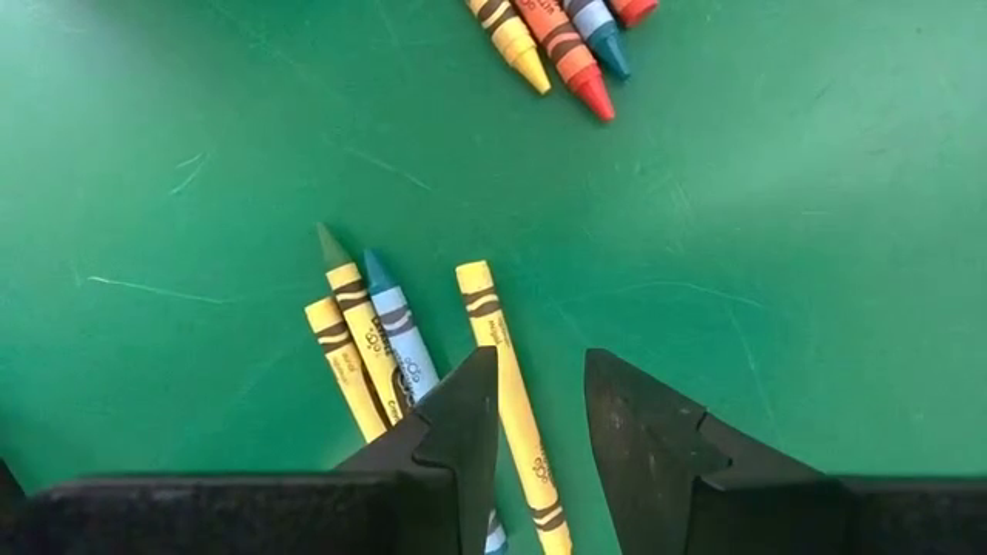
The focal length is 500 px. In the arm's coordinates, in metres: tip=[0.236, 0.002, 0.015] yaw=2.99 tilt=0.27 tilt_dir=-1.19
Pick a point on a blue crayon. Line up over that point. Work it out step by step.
Blue crayon: at (389, 299)
Spot straight below the gripper: (549, 342)
Gap right in the picture ~ -0.042 m
Gap up in the picture ~ 0.012 m
Picture right, in the arm's axes = (cos(yaw), sin(yaw)) = (cos(2.99), sin(2.99)) = (-0.989, 0.151)
Picture up, in the arm's axes = (-sin(yaw), cos(yaw)) = (-0.151, -0.989)
Move = gap right * picture right + gap up * picture up = -0.042 * (-0.989, 0.151) + 0.012 * (-0.151, -0.989) = (0.040, -0.018) m
New position = tip + move = (0.236, 0.002) + (0.040, -0.018) = (0.276, -0.016) m
Length of the move = sqrt(0.040**2 + (-0.018)**2) = 0.044 m
Lined up before moving (within 0.02 m)? 0.044 >= 0.02, so no
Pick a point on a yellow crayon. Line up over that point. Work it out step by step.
Yellow crayon: at (474, 278)
Spot straight below the gripper: (549, 342)
Gap right in the picture ~ -0.020 m
Gap up in the picture ~ 0.018 m
Picture right, in the arm's axes = (cos(yaw), sin(yaw)) = (cos(2.99), sin(2.99)) = (-0.989, 0.151)
Picture up, in the arm's axes = (-sin(yaw), cos(yaw)) = (-0.151, -0.989)
Move = gap right * picture right + gap up * picture up = -0.020 * (-0.989, 0.151) + 0.018 * (-0.151, -0.989) = (0.017, -0.021) m
New position = tip + move = (0.236, 0.002) + (0.017, -0.021) = (0.253, -0.019) m
Length of the move = sqrt(0.017**2 + (-0.021)**2) = 0.027 m
Lined up before moving (within 0.02 m)? 0.027 >= 0.02, so no
